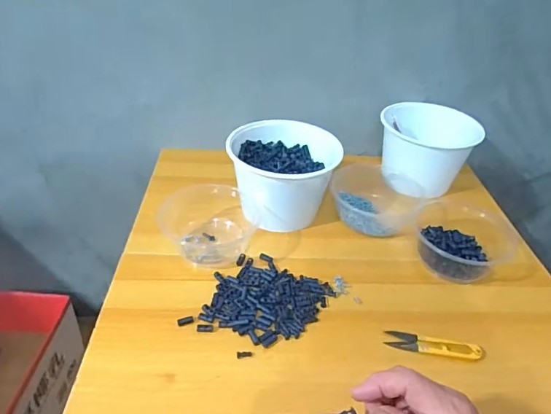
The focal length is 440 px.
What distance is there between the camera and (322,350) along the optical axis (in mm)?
478

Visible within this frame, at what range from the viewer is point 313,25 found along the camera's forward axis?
27.18 inches

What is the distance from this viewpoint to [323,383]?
1.462ft

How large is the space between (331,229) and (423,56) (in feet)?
1.047

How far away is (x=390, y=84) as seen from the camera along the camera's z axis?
28.65 inches

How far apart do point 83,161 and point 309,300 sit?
539 mm

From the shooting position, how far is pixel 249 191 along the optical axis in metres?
0.609

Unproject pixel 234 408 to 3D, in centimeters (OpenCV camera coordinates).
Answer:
(-4.0, 19.5, 42.1)

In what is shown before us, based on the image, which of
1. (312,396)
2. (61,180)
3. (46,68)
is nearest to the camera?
(312,396)

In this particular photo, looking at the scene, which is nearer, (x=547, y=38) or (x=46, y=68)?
(x=547, y=38)

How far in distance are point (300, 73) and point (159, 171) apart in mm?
291

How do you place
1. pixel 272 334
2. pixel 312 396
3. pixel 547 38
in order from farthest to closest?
1. pixel 547 38
2. pixel 272 334
3. pixel 312 396

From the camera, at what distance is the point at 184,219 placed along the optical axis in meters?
0.634

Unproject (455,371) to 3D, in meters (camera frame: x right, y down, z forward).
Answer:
(0.192, 0.176, 0.465)

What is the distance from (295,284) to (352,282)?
0.076m

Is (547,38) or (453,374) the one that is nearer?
(453,374)

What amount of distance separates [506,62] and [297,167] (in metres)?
0.381

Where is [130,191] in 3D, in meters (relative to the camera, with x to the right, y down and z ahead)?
(-0.287, -0.031, 0.861)

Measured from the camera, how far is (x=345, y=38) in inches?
27.41

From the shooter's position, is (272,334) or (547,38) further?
(547,38)

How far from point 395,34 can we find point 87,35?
1.639 feet

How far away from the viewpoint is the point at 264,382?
1.450 feet

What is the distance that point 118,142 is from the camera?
31.87 inches
